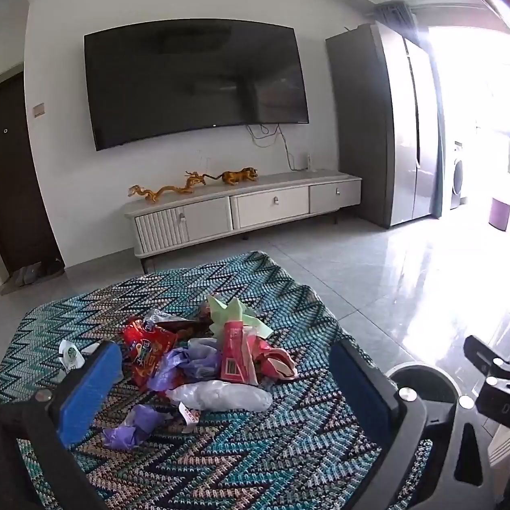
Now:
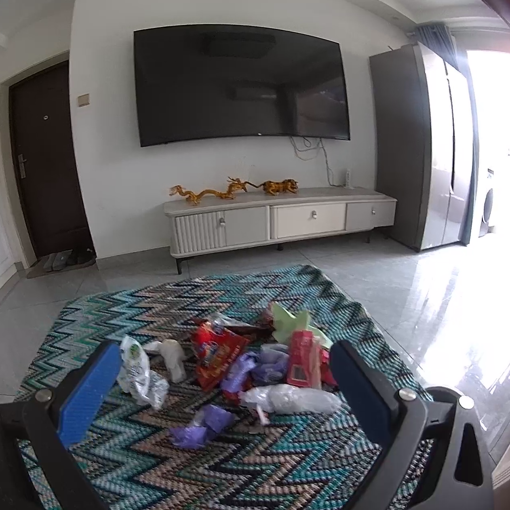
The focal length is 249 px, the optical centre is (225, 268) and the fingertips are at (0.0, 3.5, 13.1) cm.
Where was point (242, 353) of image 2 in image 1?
[171, 349]
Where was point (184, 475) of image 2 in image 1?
[121, 476]
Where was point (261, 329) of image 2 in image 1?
[198, 322]
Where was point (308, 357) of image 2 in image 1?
[241, 350]
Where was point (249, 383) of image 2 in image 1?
[181, 380]
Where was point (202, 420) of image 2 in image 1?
[132, 420]
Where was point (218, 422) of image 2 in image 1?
[145, 421]
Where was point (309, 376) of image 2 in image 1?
[243, 369]
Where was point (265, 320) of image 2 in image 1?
[203, 313]
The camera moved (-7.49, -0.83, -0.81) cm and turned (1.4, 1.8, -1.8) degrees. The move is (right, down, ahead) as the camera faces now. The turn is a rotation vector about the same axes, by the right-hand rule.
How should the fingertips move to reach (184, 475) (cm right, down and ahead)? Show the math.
Same point in image 1: (121, 476)
Lens distortion: too large to triangulate
Estimated depth ≈ 18.3 cm
Right of the camera ≈ -4.2 cm
Down from the camera ≈ 20.9 cm
Offset = (right, down, depth) − fingertips = (-4.2, 20.9, 18.3) − (0.0, 3.5, 13.1) = (-4.2, 17.4, 5.2) cm
Is that point where the fingertips would close? no
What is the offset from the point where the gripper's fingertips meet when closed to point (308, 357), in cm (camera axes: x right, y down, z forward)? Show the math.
Same point in image 1: (241, 350)
Lens distortion: too large to triangulate
Estimated depth ≈ 26.6 cm
Right of the camera ≈ 9.7 cm
Down from the camera ≈ 10.4 cm
Offset = (right, down, depth) − fingertips = (9.7, 10.4, 26.6) − (0.0, 3.5, 13.1) = (9.7, 6.9, 13.5) cm
Is that point where the fingertips would close? no
